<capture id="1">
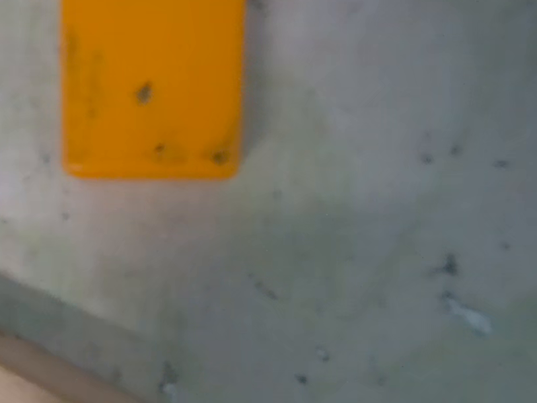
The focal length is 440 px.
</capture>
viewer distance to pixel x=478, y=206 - 10.1 centimetres
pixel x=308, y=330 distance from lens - 9.3 centimetres
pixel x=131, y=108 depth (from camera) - 7.1 centimetres
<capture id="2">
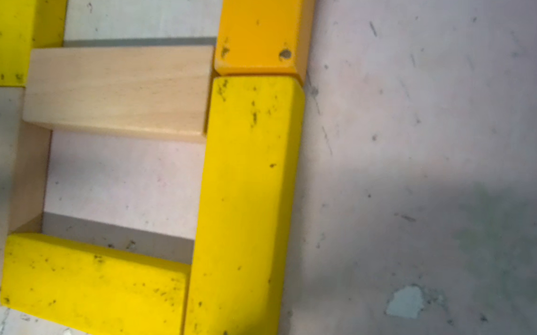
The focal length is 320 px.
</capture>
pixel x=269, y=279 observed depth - 9.8 centimetres
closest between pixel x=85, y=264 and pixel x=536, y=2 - pixel x=536, y=2
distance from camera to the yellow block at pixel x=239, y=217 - 10.4 centimetres
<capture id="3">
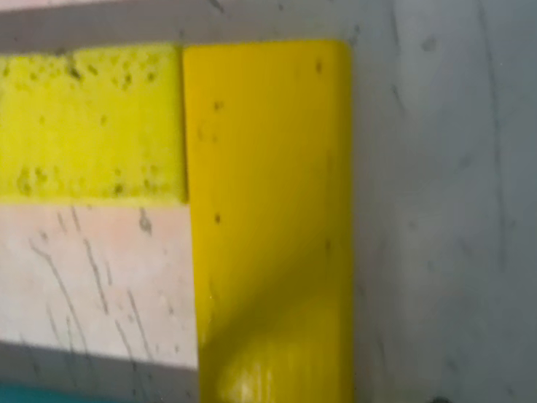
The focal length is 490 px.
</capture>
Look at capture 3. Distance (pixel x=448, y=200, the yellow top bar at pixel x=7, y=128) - 9.3 centimetres
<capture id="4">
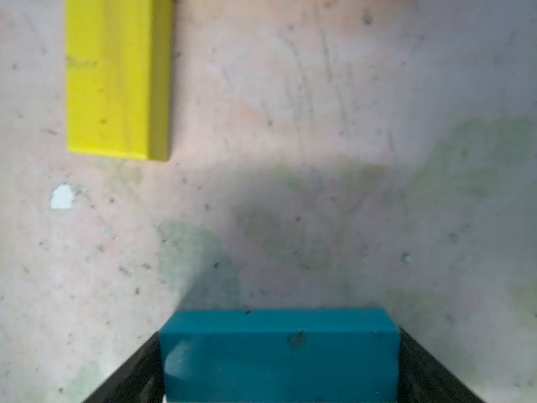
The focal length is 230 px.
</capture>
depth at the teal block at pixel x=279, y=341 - 7.7 centimetres
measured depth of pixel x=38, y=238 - 10.2 centimetres
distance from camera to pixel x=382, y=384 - 7.7 centimetres
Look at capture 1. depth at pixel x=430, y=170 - 9.9 centimetres
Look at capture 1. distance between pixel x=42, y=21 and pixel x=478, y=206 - 8.8 centimetres
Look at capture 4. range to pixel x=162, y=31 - 8.5 centimetres
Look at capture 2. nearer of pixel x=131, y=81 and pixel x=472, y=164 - pixel x=472, y=164
